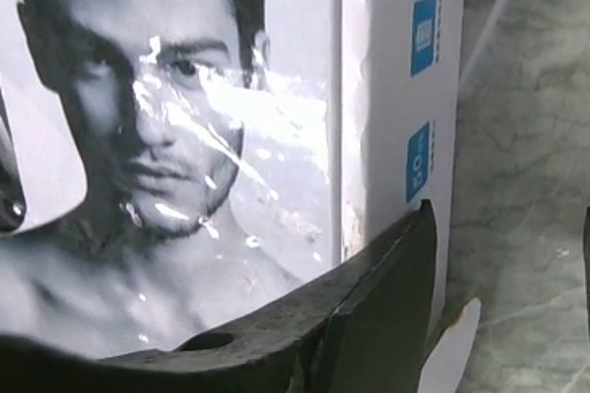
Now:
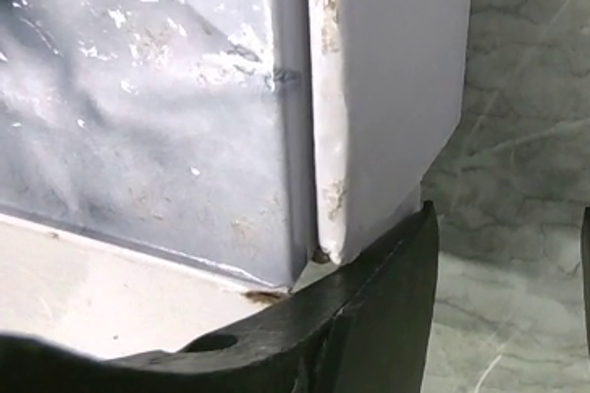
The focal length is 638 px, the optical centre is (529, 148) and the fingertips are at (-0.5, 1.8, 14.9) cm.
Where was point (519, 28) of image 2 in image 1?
[491, 236]
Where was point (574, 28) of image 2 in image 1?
[533, 236]
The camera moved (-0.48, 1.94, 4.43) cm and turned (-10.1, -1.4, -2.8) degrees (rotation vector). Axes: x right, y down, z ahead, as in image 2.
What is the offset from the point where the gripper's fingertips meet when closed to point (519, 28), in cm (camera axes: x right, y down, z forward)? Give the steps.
Match in image 1: (491, 236)
Lens distortion: small
Corrected for the turn = (491, 236) rotated by (10.1, 1.4, 2.8) degrees = (505, 121)
Disparity in y = 121 − 28 = 93 px
Pixels from centre = 121 − 148 = -27 px
Depth = (focal length × move down − pixels from centre × move ahead) ÷ disparity = (638 × 1.94 − (-27) × 4.43) ÷ 93 = (1237.72 − (-119.61)) ÷ 93 = 1357.33 ÷ 93 = 14.6 cm
Right of the camera = (x − centre x) × depth ÷ focal length = (519 − 529) × 14.6 ÷ 638 = -0.2 cm
Down from the camera = (y − centre y) × depth ÷ focal length = (28 − 148) × 14.6 ÷ 638 = -2.7 cm
From the fingertips = (right, down, depth) − fingertips = (-0.2, -2.7, 14.6) − (-0.5, 1.8, 14.9) = (0.3, -4.5, -0.3) cm
Between the fingers? no
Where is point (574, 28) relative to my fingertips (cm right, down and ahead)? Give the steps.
Match in image 1: (533, 236)
Lens distortion: small
Corrected for the turn = (533, 236) rotated by (10.1, 1.4, 2.8) degrees = (547, 123)
Disparity in y = 123 − 28 = 95 px
Pixels from centre = 123 − 148 = -25 px
Depth = (focal length × move down − pixels from centre × move ahead) ÷ disparity = (638 × 1.94 − (-25) × 4.43) ÷ 95 = (1237.72 − (-110.75)) ÷ 95 = 1348.47 ÷ 95 = 14.2 cm
Right of the camera = (x − centre x) × depth ÷ focal length = (574 − 529) × 14.2 ÷ 638 = 1.0 cm
Down from the camera = (y − centre y) × depth ÷ focal length = (28 − 148) × 14.2 ÷ 638 = -2.7 cm
From the fingertips = (right, down, depth) − fingertips = (1.0, -2.7, 14.2) − (-0.5, 1.8, 14.9) = (1.5, -4.5, -0.7) cm
Between the fingers? no
